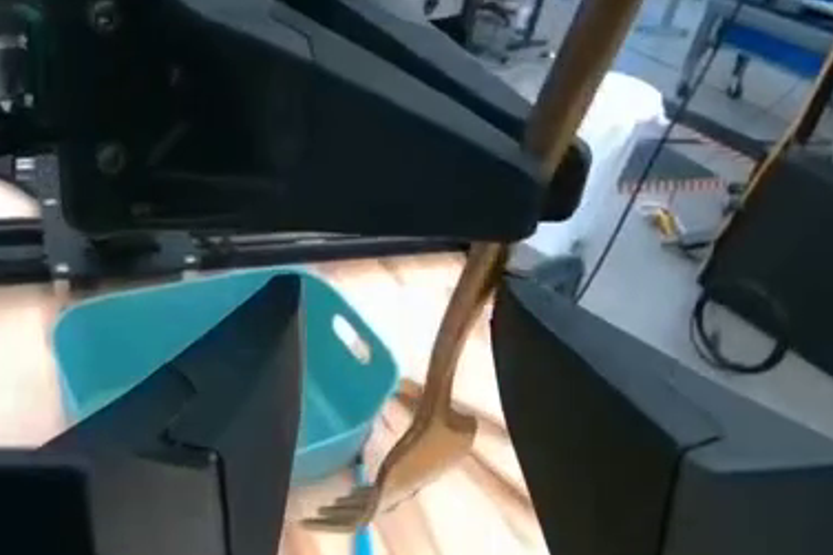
The TCP, moving up or down in the tool frame to center on the teal tray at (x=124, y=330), needs to go 21.5 centimetres down.
The TCP must translate sideways to align with the teal tray, by 15.8 centimetres left.
The approach depth from the fingertips to the teal tray is about 32.5 centimetres.
